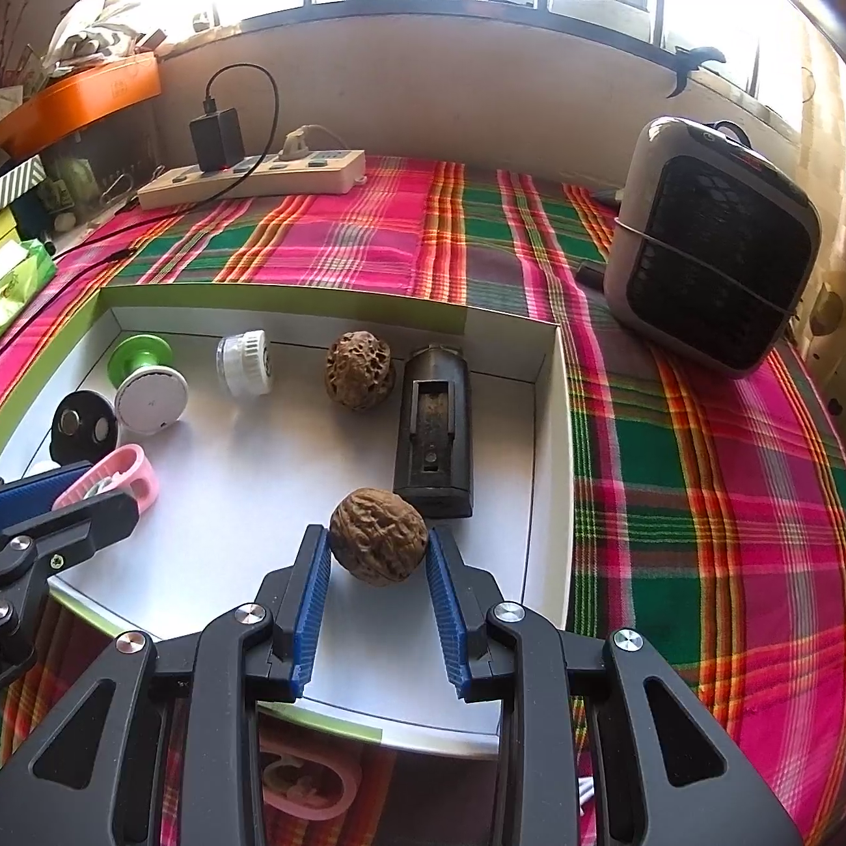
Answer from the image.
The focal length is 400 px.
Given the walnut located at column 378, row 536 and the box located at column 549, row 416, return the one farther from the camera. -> the box
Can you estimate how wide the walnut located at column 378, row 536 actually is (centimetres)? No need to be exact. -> 3 cm
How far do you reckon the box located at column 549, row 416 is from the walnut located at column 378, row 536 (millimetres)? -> 77 mm
